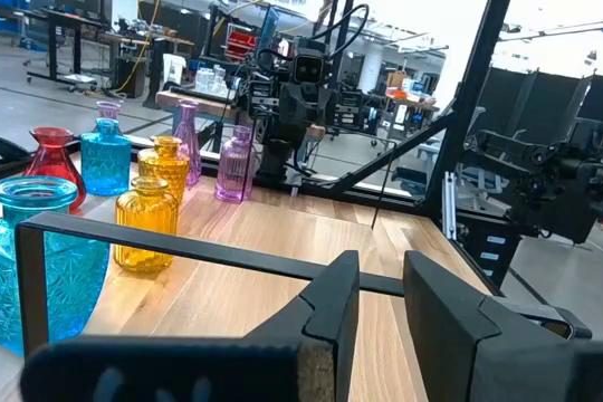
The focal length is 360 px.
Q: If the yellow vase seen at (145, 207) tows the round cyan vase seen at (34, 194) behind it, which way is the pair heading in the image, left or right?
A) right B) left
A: A) right
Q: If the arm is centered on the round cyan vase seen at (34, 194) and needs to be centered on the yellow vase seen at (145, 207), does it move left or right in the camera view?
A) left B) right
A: B) right
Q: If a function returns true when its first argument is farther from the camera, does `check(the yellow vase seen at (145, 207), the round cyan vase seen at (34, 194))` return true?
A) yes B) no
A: A) yes
